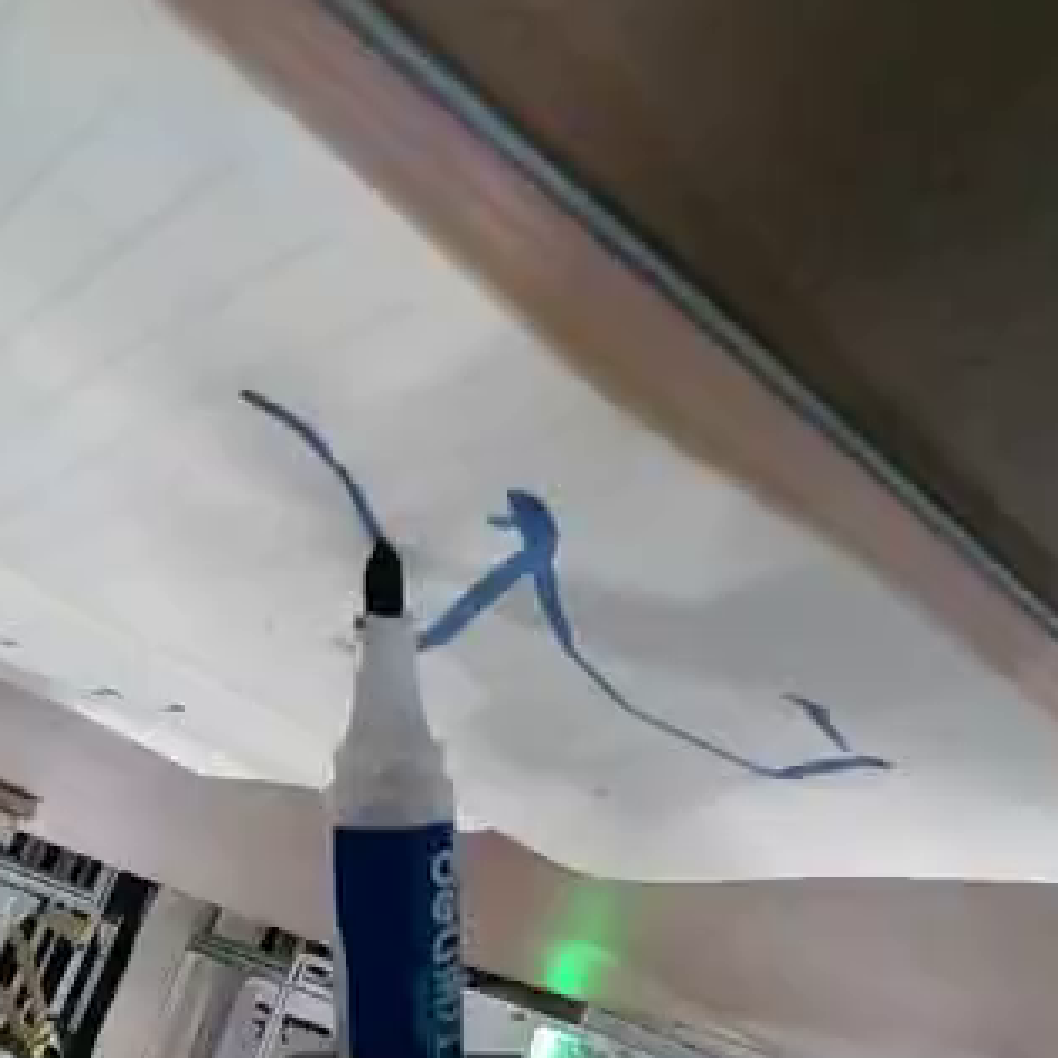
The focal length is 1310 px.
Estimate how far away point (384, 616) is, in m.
0.138
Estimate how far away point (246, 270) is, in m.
0.100
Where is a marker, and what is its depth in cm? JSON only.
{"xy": [394, 821], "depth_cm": 13.3}
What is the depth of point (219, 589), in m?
0.174
